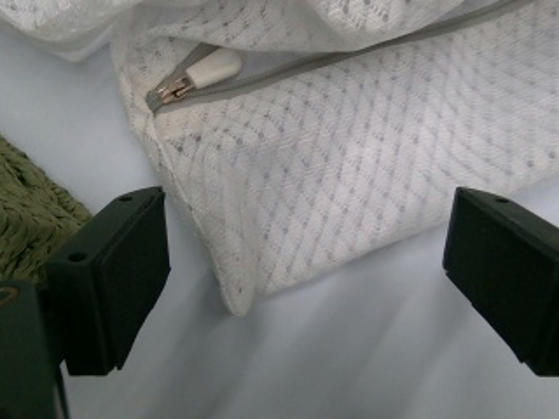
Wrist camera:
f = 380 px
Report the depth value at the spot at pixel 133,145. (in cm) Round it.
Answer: Depth: 13 cm.
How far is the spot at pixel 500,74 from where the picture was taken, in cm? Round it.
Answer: 13 cm.
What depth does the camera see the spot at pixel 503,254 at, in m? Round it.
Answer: Roughly 0.07 m from the viewpoint.
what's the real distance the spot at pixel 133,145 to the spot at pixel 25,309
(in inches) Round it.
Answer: 3 in or so.
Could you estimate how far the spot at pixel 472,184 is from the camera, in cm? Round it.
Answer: Depth: 11 cm.
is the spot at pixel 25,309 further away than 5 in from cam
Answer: No
